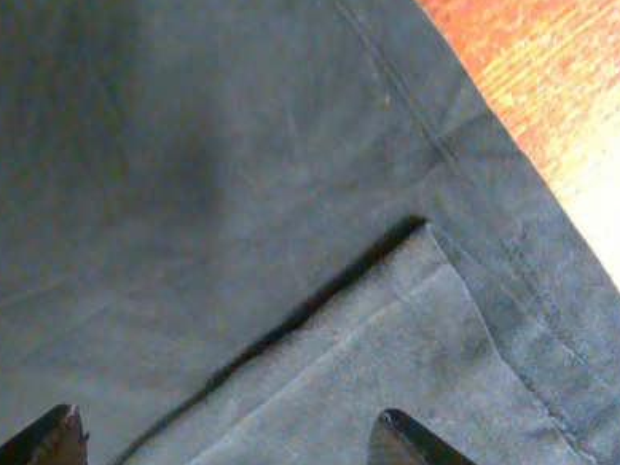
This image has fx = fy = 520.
Operator: depth check: the spot at pixel [78, 461] vs the spot at pixel [381, 35], which is farther
Robot: the spot at pixel [381, 35]
Operator: How far does the spot at pixel [381, 101] lie from the point of view of this shot?
Robot: roughly 8.5 inches
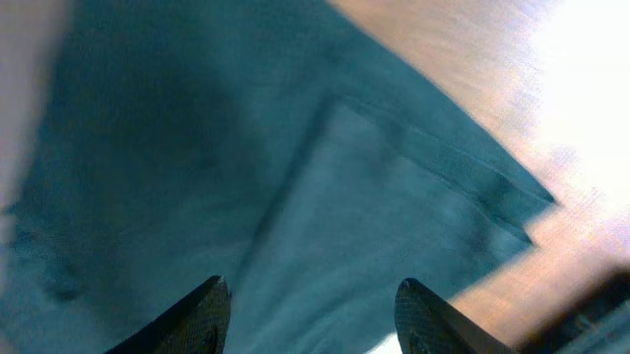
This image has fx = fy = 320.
Operator: depth check: the spot at pixel [143, 209] vs the spot at pixel [392, 117], which is farther
Robot: the spot at pixel [143, 209]
Operator: How far does the spot at pixel [439, 234] lie from the point of view of this shot?
Robot: roughly 9.0 inches
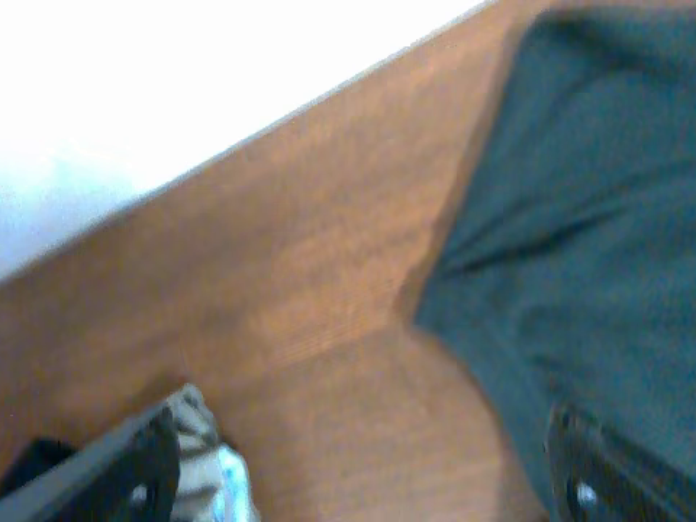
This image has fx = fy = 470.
Operator: depth check: the spot at pixel [212, 181] vs the spot at pixel [316, 321], which is farther
Robot: the spot at pixel [212, 181]
Operator: How far does the spot at pixel [164, 210] lie from the point of view of this shot?
Robot: roughly 12.9 inches
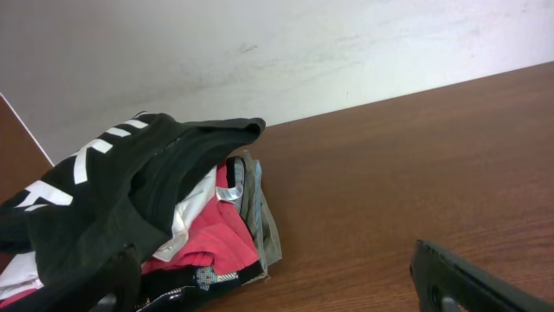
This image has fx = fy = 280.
Operator: depth check: the spot at pixel [202, 190] vs the spot at pixel [483, 146], which is farther
Robot: the spot at pixel [483, 146]
Operator: How far does the spot at pixel [269, 155] lie from the point of view of this shot?
Robot: roughly 20.5 inches
